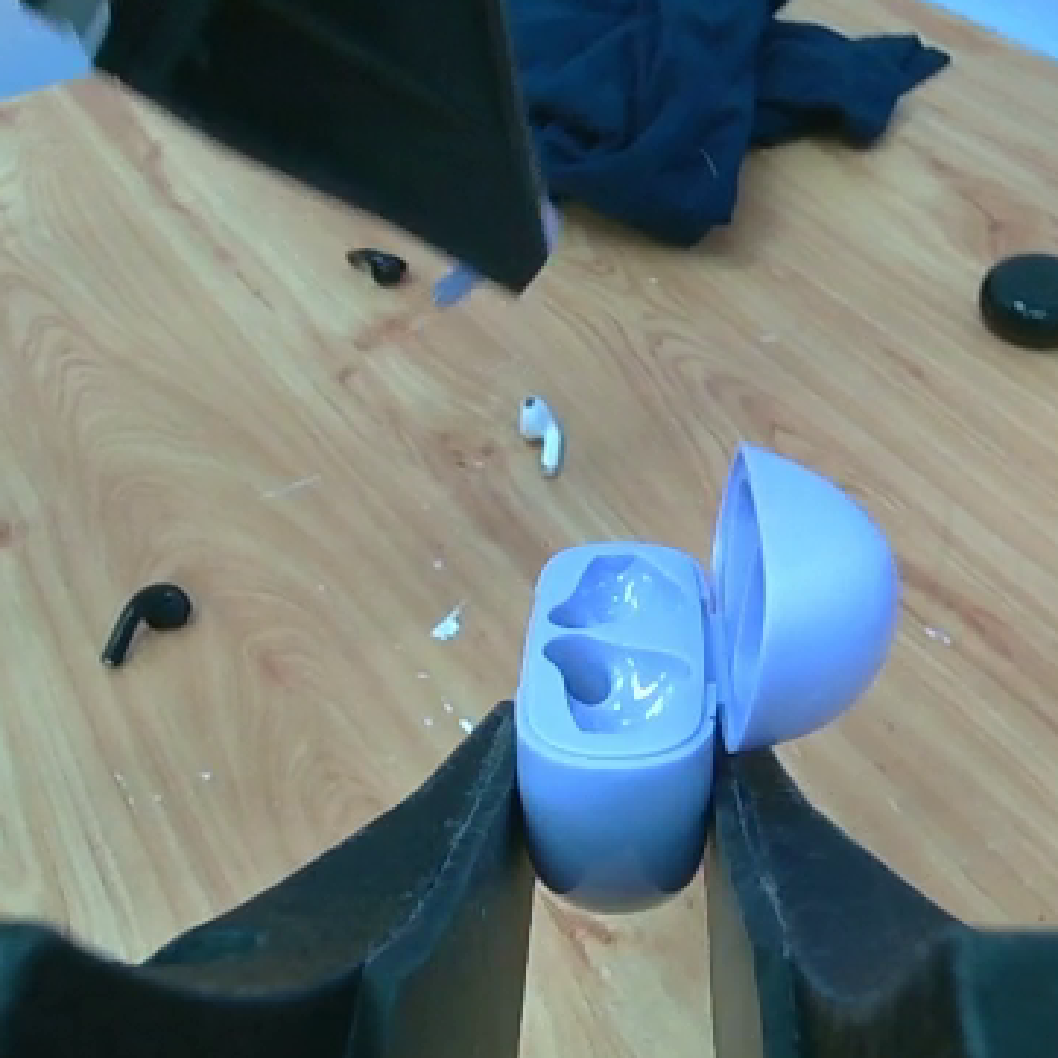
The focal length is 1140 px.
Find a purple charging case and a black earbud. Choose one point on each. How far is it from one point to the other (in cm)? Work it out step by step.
Purple charging case: pixel (615, 729), depth ≈ 11.5 cm
Black earbud: pixel (144, 612), depth ≈ 36.7 cm
Gap across the image ≈ 16.6 cm
Depth gap = 36.7 − 11.5 = 25.2 cm
Distance = √(gap across the image² + depth gap²) = √(16.6² + 25.2²) = 30.2 cm
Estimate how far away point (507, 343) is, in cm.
47.3
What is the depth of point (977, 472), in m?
0.420
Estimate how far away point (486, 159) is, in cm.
20.9
